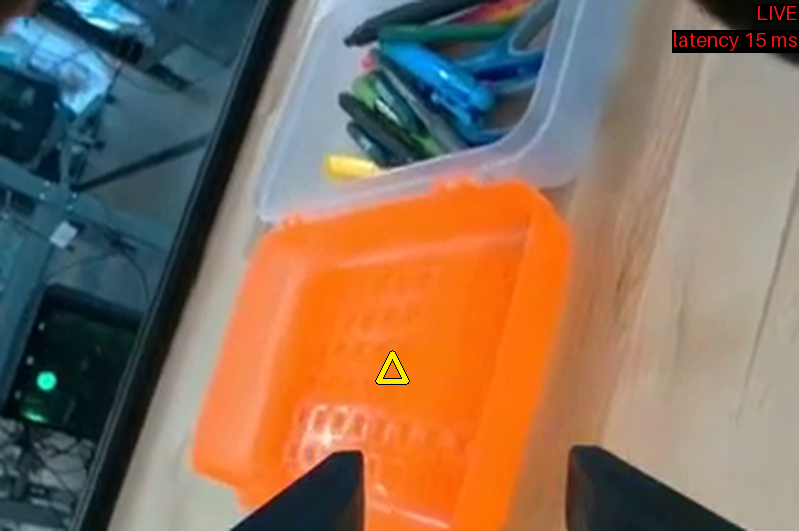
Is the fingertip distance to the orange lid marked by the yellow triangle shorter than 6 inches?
No.
